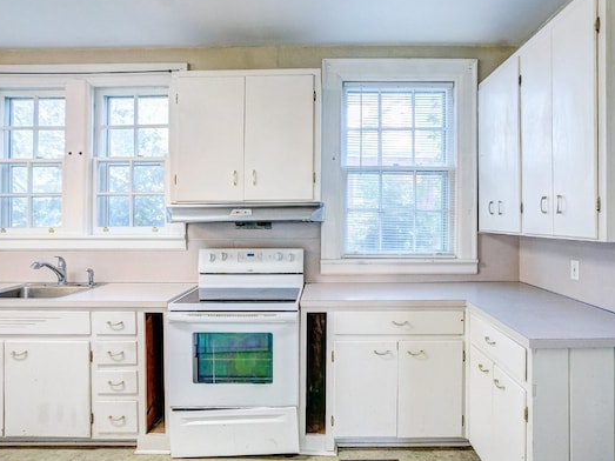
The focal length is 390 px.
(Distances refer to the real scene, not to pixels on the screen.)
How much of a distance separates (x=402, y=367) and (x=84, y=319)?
1.79m

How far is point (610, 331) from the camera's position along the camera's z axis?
1.51 metres

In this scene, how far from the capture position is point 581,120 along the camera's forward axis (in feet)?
5.09

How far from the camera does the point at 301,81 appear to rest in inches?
95.3

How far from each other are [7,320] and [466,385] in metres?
2.57

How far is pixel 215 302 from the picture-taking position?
2171 mm

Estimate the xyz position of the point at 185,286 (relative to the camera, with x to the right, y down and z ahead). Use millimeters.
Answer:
(-825, 378, 2661)

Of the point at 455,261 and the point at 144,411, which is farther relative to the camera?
the point at 455,261

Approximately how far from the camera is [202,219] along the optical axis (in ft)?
7.89

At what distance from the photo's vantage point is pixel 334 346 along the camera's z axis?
2152 mm

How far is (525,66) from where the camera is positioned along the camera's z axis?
6.47 ft

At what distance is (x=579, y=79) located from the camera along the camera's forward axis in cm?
156

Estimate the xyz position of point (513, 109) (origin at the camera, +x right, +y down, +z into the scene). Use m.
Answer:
(1.14, -0.67, 2.11)

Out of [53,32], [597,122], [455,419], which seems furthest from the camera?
[53,32]

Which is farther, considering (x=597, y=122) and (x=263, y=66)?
(x=263, y=66)

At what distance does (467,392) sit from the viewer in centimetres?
211

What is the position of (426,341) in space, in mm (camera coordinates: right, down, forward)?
(660, 616, 2128)

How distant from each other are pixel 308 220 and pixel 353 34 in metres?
1.27

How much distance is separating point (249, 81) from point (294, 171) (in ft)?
2.05

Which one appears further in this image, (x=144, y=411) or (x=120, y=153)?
(x=120, y=153)

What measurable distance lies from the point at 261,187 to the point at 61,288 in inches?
62.1

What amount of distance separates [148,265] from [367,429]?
1819 mm

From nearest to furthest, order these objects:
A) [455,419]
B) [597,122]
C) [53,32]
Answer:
1. [597,122]
2. [455,419]
3. [53,32]
